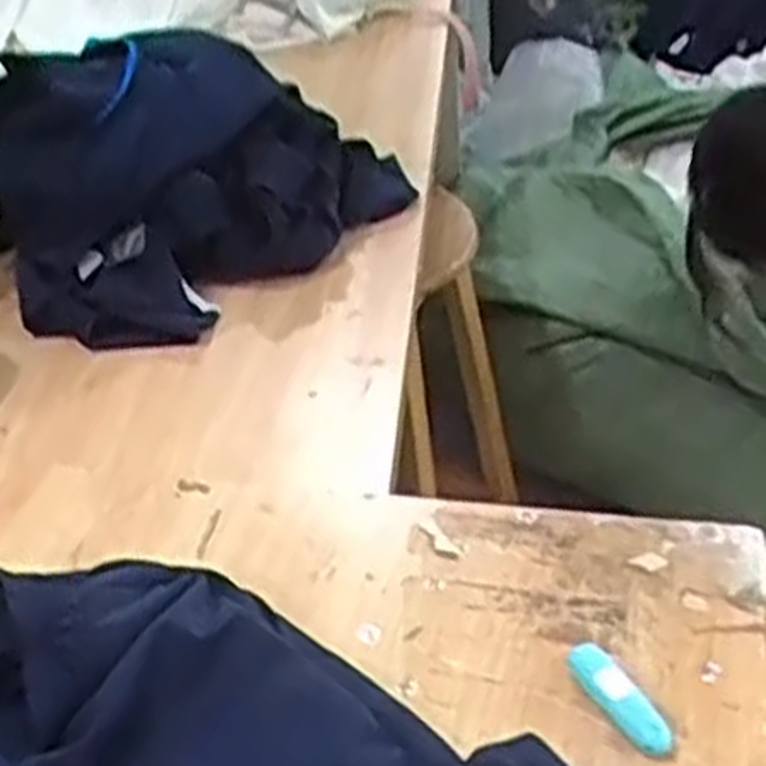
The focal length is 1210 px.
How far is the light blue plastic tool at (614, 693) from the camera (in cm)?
58.9
